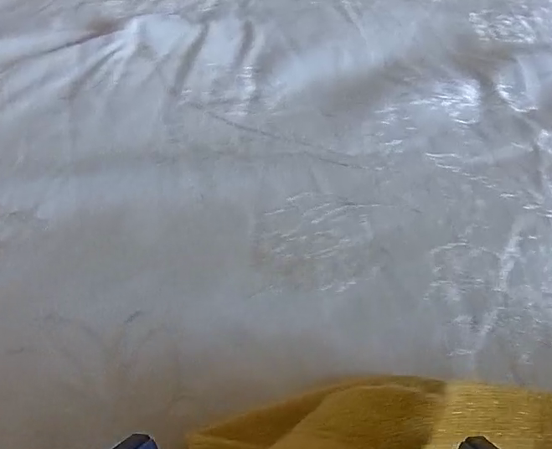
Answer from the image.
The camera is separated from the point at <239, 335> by 193mm.
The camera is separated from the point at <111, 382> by 175mm.
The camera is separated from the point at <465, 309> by 218mm.
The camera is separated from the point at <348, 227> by 237mm.
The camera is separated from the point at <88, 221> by 218mm.
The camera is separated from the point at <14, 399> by 166mm.
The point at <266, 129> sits 274mm from the camera.
